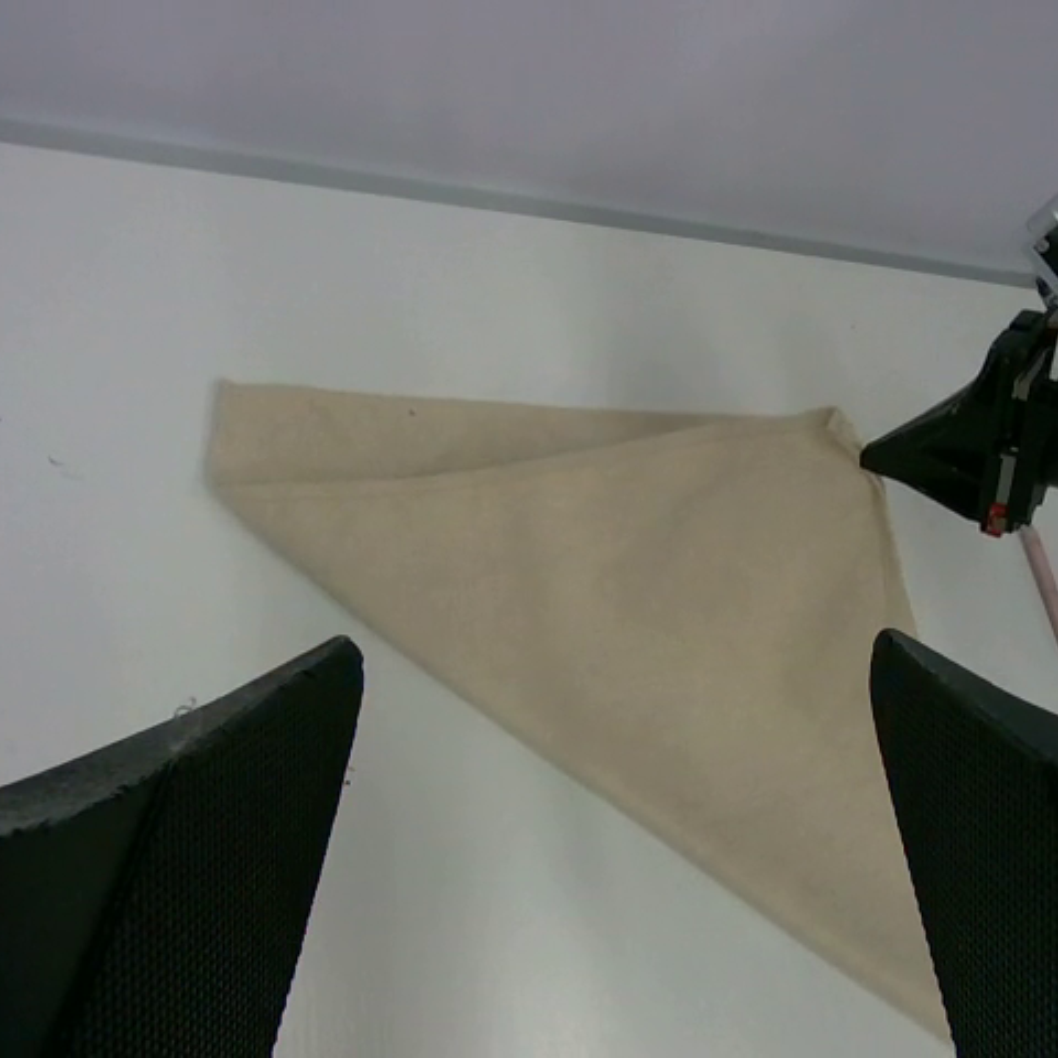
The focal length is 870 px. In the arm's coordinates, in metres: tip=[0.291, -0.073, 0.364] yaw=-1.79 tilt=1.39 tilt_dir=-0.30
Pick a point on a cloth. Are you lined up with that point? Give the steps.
Cloth: at (660, 594)
Going straight down, the gripper lands at: (351, 878)
Gap right in the image ≈ 0.177 m
Gap up in the image ≈ 0.187 m
Image right, in the arm's axes = (cos(yaw), sin(yaw)) = (cos(-1.79), sin(-1.79)) = (-0.217, -0.976)
Image up, in the arm's axes = (-sin(yaw), cos(yaw)) = (0.976, -0.217)
Move = gap right × image right + gap up × image up = 0.177 × (-0.217, -0.976) + 0.187 × (0.976, -0.217) = (0.144, -0.213) m
New position = tip + move = (0.291, -0.073) + (0.144, -0.213) = (0.435, -0.286) m
Distance to move = √(0.144² + (-0.213)²) = 0.257 m
Lined up (within 0.02 m)? 0.257 ≥ 0.02, so no
